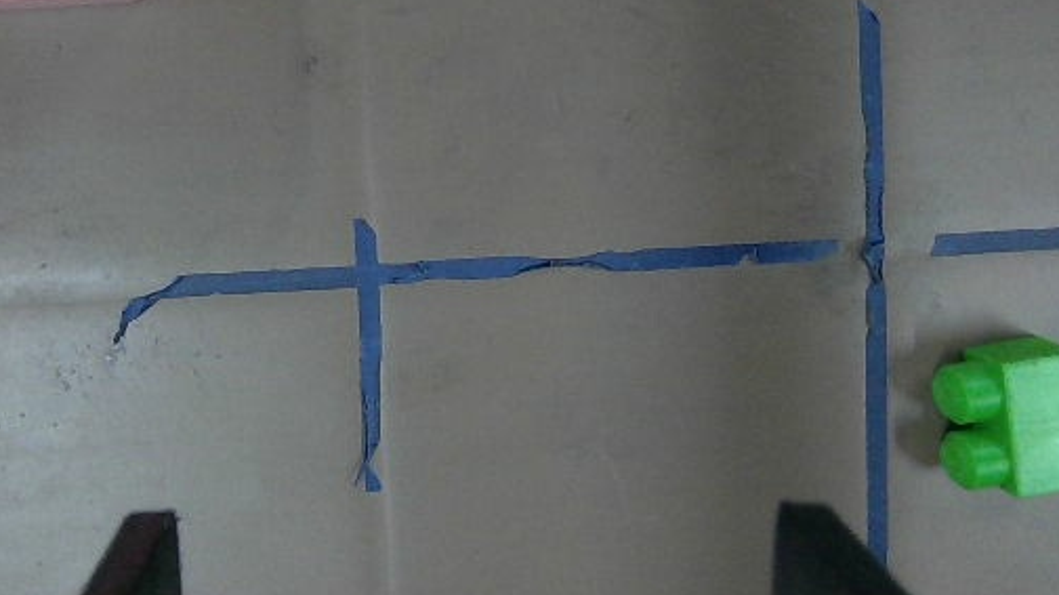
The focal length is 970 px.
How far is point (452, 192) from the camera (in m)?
0.449
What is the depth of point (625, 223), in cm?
45.3
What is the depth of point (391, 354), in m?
0.453
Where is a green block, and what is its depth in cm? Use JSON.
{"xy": [1005, 398], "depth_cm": 43.2}
